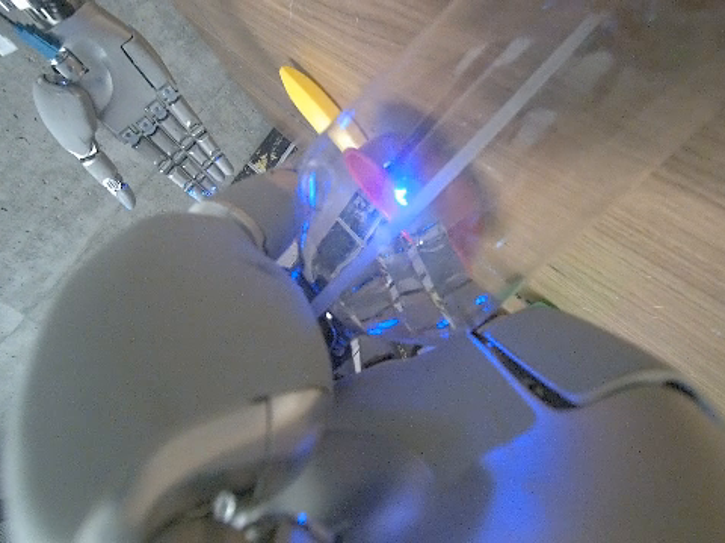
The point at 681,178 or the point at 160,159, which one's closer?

the point at 681,178

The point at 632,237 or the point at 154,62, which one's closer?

the point at 632,237

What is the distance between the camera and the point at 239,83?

86.9cm

